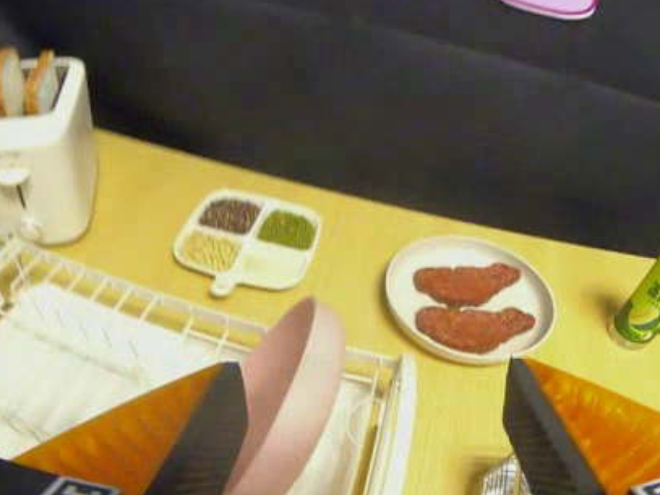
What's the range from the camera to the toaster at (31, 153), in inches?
Estimated at 19.0 inches.
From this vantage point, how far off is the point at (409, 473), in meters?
I'd say 0.418 meters.
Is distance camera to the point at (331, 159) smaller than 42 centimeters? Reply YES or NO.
NO
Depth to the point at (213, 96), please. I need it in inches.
Roughly 28.9 inches from the viewpoint.
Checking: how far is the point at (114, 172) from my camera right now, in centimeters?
It's about 72.8 centimeters away.
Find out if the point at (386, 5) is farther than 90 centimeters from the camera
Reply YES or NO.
NO
